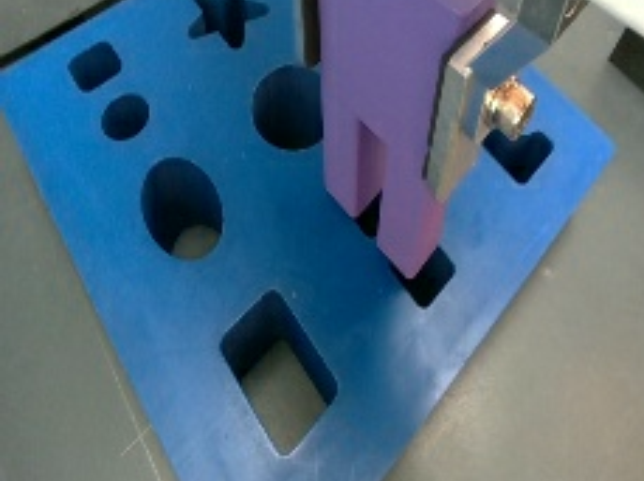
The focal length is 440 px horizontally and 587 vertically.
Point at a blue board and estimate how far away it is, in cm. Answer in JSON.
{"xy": [108, 119], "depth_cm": 21.8}
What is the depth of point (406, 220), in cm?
16.6
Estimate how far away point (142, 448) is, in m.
0.201
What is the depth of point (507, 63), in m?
0.101
